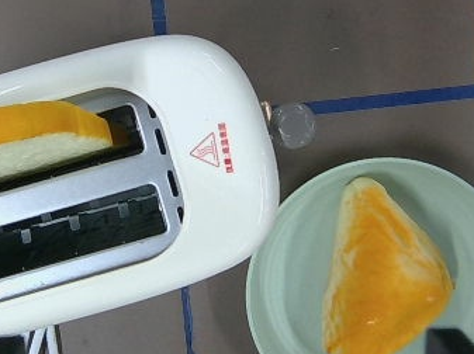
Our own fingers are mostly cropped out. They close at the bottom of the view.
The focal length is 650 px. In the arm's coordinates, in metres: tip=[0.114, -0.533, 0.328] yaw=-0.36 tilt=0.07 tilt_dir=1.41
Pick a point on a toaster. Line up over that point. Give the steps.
Toaster: pixel (124, 225)
Where the gripper would land: (203, 220)
Error right in the picture: about -0.042 m
Error up in the picture: about -0.006 m
Picture right, in the arm's axes = (cos(yaw), sin(yaw)) = (cos(-0.36), sin(-0.36)) = (0.936, -0.352)
Picture up, in the arm's axes = (-sin(yaw), cos(yaw)) = (0.352, 0.936)
Move = error right * picture right + error up * picture up = -0.042 * (0.936, -0.352) + (-0.006) * (0.352, 0.936) = (-0.041, 0.009) m
Target = tip + move = (0.114, -0.533) + (-0.041, 0.009) = (0.073, -0.524) m
Length of the move = sqrt((-0.041)^2 + 0.009^2) = 0.042 m
Lined up before the move (within 0.02 m)? 0.042 >= 0.02, so no
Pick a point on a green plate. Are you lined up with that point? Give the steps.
Green plate: pixel (290, 267)
Where the gripper would land: (203, 220)
Error right in the picture: about 0.069 m
Error up in the picture: about -0.070 m
Picture right, in the arm's axes = (cos(yaw), sin(yaw)) = (cos(-0.36), sin(-0.36)) = (0.936, -0.352)
Picture up, in the arm's axes = (-sin(yaw), cos(yaw)) = (0.352, 0.936)
Move = error right * picture right + error up * picture up = 0.069 * (0.936, -0.352) + (-0.070) * (0.352, 0.936) = (0.040, -0.090) m
Target = tip + move = (0.114, -0.533) + (0.040, -0.090) = (0.154, -0.623) m
Length of the move = sqrt(0.040^2 + (-0.090)^2) = 0.098 m
Lined up (within 0.02 m)? 0.098 >= 0.02, so no
